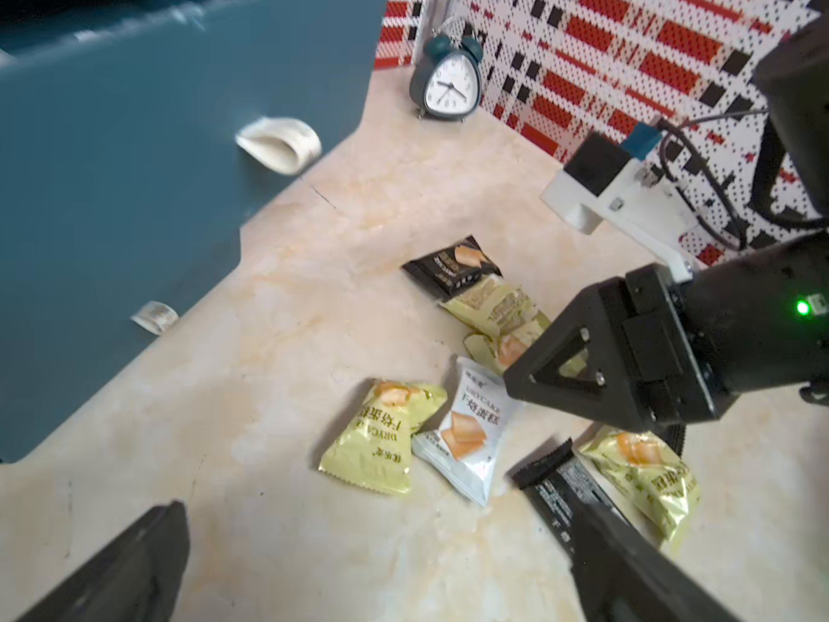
In the gripper's forward direction, the gap from the tips to the black packet located at (x=452, y=268) measures 10.7 inches.
In the gripper's forward direction, the gap from the tips to the white packet located at (x=460, y=447) measures 5.0 inches.
In the gripper's forward direction, the gap from the tips to the small pale yellow packet located at (x=370, y=458) measures 4.5 inches.
Measured left/right from the fingertips, the white packet located at (x=460, y=447) sits 2.1 inches to the right.
Horizontally, the black packet located at (x=452, y=268) is offset from the gripper to the right.
The TCP must translate sideways to align with the small pale yellow packet located at (x=370, y=458), by 0.1 inches to the left.
